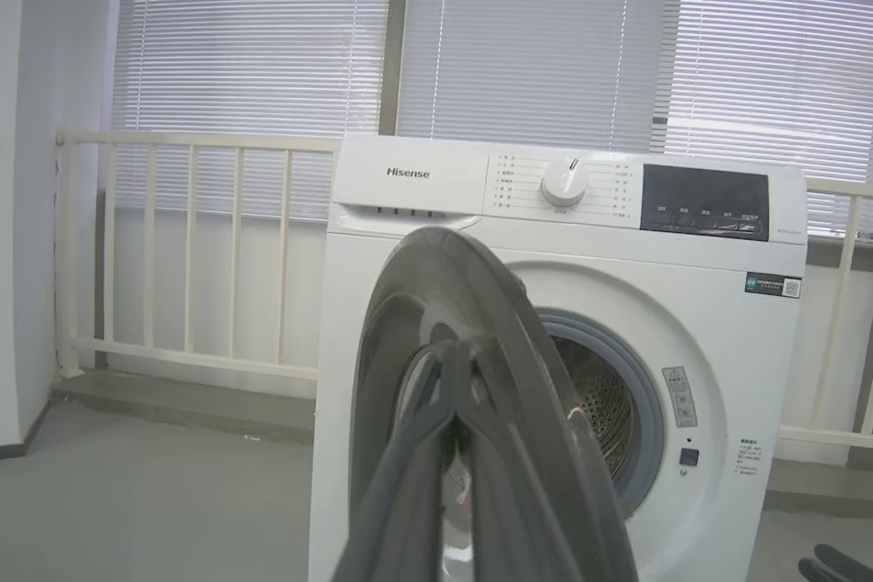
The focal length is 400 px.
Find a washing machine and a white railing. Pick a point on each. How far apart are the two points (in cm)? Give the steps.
Washing machine: pixel (650, 243), depth ≈ 45.1 cm
White railing: pixel (75, 342), depth ≈ 142.4 cm
Difference across the image ≈ 170.1 cm
Depth difference = 142.4 - 45.1 = 97.3 cm
Straight-line distance = √(difference across the image² + depth difference²) = √(170.1² + 97.3²) = 196.0 cm
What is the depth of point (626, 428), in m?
0.50
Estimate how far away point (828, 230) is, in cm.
123.3
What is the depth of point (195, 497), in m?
1.00
